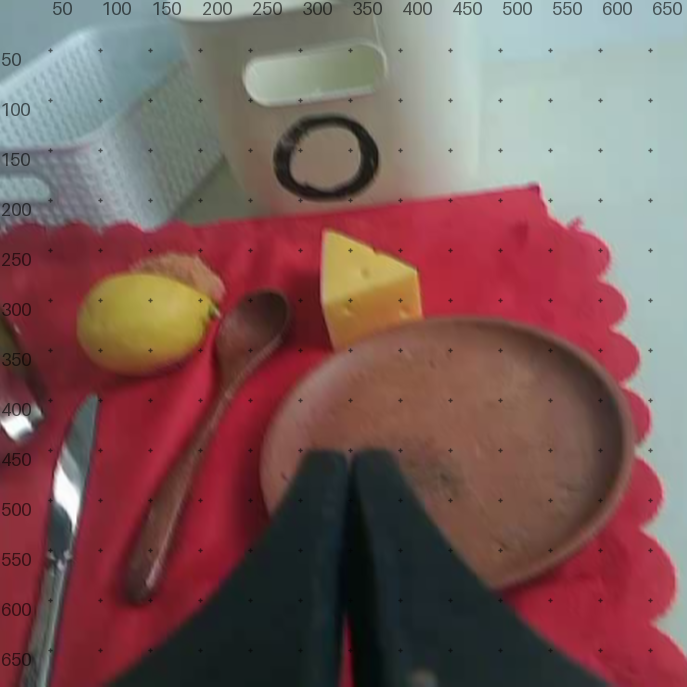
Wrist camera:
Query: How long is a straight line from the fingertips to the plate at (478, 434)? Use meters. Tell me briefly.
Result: I'd put it at 0.220 m.
